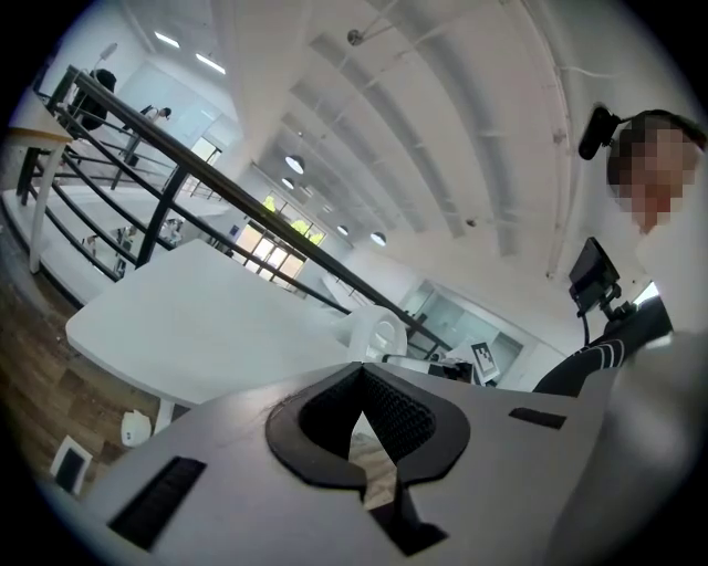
How far away from the viewer does the point at column 487, row 278 sit in m? Just the number.
3.67
Estimate the camera's range to the point at column 353, row 143. Report lengths in m. Just the number.
3.42
Give me the depth of the point at column 392, row 397. Report lengths in m. Just the number.
0.07
The point at column 436, row 332 from the point at column 292, row 149, distance in m? Just the number.
7.45
How far off is the point at column 397, row 404 from whoever took this picture in m? Just the number.
0.07
In this picture, how far from the camera is the point at column 292, row 149 in m? Just the number.
4.29
